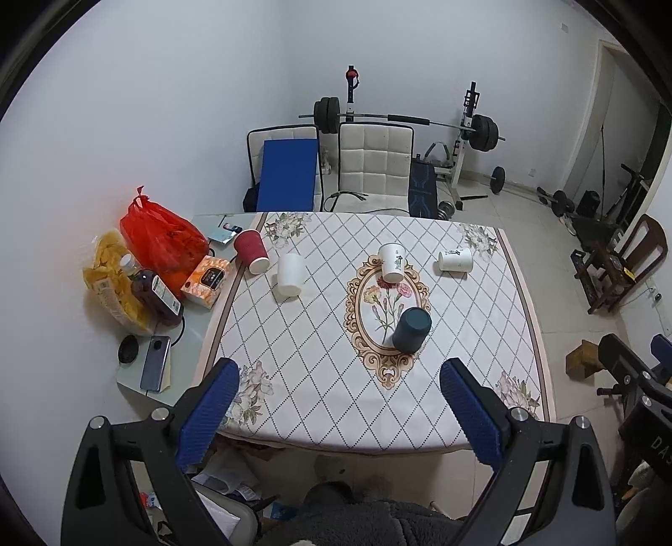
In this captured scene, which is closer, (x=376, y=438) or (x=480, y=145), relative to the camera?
(x=376, y=438)

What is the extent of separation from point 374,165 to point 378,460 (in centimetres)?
147.2

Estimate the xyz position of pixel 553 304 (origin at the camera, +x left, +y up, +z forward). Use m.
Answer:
(-1.581, -0.139, 1.395)

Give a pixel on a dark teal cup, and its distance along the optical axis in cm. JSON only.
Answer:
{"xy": [412, 329], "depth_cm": 47.3}

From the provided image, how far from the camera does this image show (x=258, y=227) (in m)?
0.81

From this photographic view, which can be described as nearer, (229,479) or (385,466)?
(229,479)

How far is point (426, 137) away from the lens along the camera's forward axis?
6.569 feet

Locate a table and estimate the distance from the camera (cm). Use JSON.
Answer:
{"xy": [427, 402], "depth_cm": 47.5}

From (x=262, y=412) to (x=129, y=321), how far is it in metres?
0.41

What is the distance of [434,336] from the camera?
56.7cm

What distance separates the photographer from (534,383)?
18.36 inches

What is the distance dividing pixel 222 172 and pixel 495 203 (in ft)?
7.67

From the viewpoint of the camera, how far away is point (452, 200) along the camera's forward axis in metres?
2.08

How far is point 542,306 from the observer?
1.39 meters

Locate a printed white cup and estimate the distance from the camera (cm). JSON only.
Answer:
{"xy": [393, 263], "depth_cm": 62.9}

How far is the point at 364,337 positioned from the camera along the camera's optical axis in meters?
0.58

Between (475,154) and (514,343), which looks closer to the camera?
(514,343)

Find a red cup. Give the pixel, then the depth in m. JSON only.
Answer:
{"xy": [251, 251], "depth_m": 0.659}

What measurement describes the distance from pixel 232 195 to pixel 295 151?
1.271 ft

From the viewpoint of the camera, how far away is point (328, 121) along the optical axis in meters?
1.67

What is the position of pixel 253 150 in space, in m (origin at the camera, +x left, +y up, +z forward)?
(0.465, 0.743, 1.229)

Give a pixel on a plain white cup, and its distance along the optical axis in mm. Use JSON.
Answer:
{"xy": [290, 275], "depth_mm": 614}
